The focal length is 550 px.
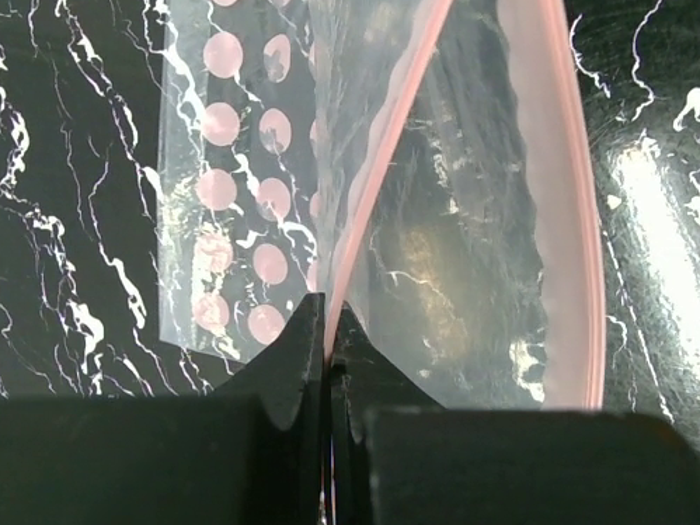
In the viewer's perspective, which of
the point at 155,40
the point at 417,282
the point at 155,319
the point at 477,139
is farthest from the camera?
the point at 155,319

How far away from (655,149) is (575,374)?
0.389ft

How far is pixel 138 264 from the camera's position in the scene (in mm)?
376

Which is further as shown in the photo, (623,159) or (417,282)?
(417,282)

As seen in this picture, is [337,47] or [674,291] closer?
[674,291]

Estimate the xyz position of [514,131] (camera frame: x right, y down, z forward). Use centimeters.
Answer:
(8.2, -6.5, 27.2)

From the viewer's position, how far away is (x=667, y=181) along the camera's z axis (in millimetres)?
253

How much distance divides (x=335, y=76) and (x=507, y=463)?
0.942 feet

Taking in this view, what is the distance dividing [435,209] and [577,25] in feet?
0.362

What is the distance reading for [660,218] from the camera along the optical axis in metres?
0.258

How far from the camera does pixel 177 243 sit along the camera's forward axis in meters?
0.360

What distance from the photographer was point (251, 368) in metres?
0.094

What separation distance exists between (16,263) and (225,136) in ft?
0.724

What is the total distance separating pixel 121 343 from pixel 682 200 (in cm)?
36.3

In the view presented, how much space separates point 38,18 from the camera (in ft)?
1.186

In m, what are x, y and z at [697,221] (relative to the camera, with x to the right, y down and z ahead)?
(0.160, -0.019, 0.252)

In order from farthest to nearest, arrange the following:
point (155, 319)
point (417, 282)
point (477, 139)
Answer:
point (155, 319)
point (417, 282)
point (477, 139)

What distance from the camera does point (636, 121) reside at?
0.826 feet

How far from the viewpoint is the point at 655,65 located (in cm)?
24.4

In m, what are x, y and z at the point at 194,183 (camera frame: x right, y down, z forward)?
(-0.100, -0.051, 0.345)

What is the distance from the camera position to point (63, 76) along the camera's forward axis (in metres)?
0.364

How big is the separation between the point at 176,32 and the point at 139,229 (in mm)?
131
